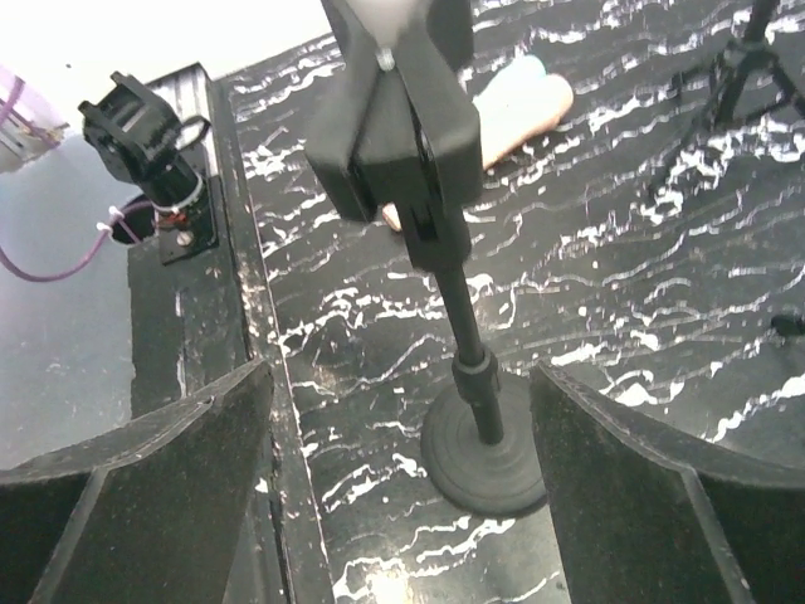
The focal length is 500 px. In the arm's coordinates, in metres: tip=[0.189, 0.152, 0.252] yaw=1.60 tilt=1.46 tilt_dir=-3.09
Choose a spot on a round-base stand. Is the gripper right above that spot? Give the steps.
Round-base stand: pixel (493, 481)
Where the gripper would land: (474, 523)
Gap right in the image ≈ 0.016 m
Gap up in the image ≈ 0.025 m
Image right, in the arm's axes = (cos(yaw), sin(yaw)) = (cos(1.60), sin(1.60)) = (-0.029, 1.000)
Image up, in the arm's axes = (-sin(yaw), cos(yaw)) = (-1.000, -0.029)
Move = gap right × image right + gap up × image up = 0.016 × (-0.029, 1.000) + 0.025 × (-1.000, -0.029) = (-0.025, 0.015) m
New position = tip + move = (0.189, 0.152) + (-0.025, 0.015) = (0.164, 0.167) m
Length of the move = √((-0.025)² + 0.015²) = 0.029 m
Lined up (within 0.02 m)? 0.029 ≥ 0.02, so no
